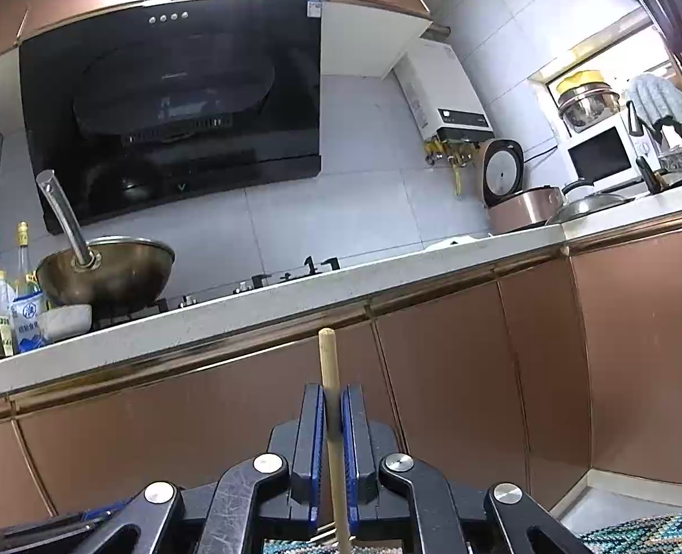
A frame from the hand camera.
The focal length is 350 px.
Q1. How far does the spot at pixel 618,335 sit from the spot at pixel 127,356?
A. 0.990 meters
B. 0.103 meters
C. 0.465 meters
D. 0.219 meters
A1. A

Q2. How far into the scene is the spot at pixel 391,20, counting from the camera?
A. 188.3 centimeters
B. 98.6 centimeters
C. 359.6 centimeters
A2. B

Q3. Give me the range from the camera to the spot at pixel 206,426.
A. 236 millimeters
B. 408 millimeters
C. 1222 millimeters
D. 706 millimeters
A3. B

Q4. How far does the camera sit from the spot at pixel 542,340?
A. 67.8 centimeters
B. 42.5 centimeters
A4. A

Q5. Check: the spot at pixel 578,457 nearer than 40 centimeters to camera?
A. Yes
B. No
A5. B

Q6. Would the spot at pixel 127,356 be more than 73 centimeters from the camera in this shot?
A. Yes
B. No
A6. B

